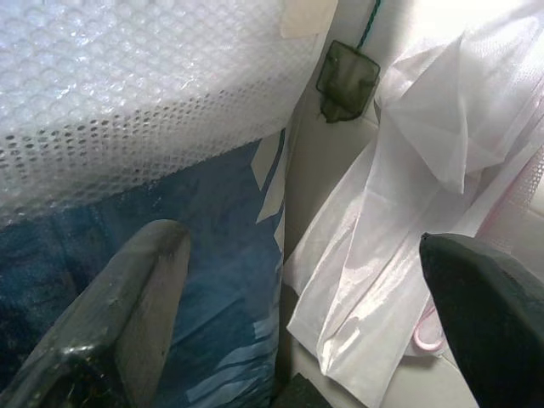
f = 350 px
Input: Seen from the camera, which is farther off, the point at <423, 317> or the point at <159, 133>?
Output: the point at <423, 317>
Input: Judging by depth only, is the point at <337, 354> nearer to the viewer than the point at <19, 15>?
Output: no
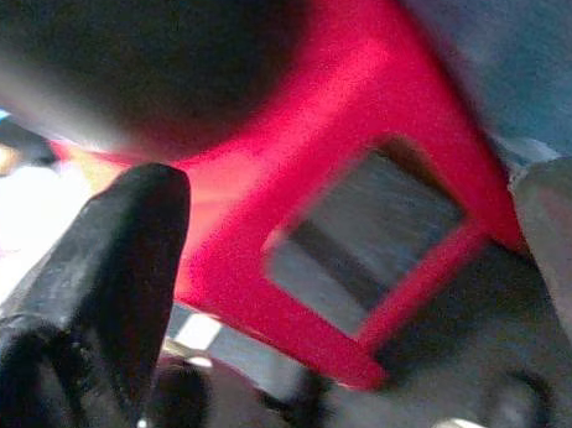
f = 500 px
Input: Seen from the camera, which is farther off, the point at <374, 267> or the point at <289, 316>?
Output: the point at <374, 267>
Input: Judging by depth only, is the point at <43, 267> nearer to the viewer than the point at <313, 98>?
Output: yes
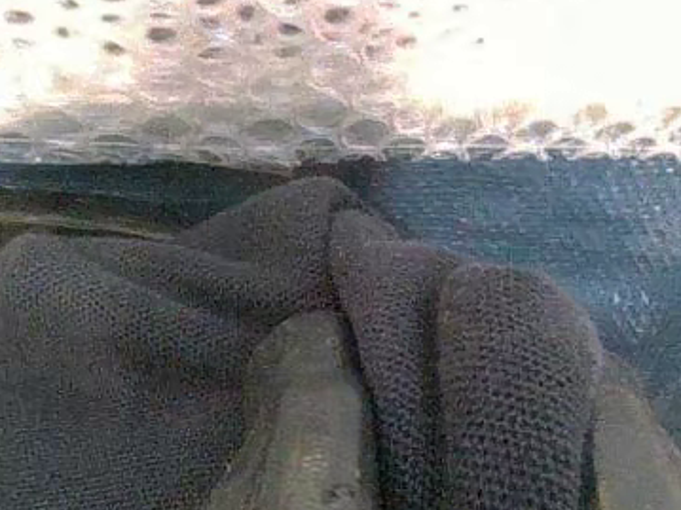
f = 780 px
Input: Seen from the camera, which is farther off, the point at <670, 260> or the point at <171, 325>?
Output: the point at <670, 260>
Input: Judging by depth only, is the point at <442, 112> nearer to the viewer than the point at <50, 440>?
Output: no
